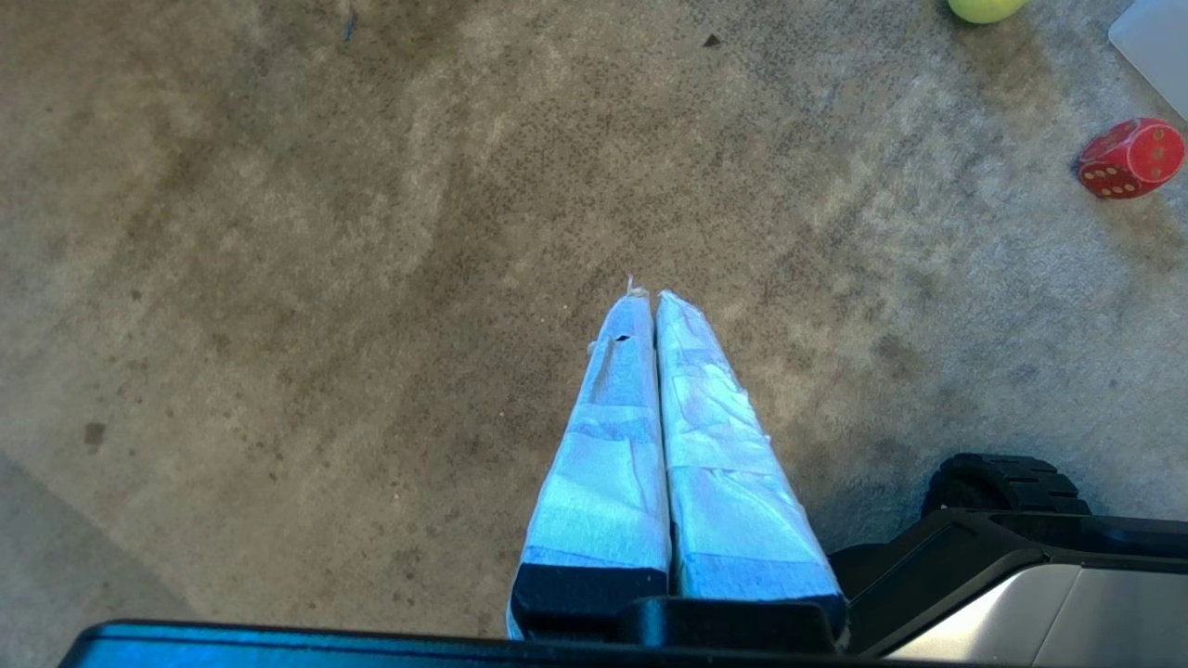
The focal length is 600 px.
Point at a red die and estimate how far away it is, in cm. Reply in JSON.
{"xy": [1132, 159], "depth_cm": 48.1}
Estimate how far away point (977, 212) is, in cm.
53.6
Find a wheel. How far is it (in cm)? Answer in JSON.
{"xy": [979, 481], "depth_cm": 49.0}
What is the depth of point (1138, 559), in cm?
31.3
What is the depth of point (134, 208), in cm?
53.9
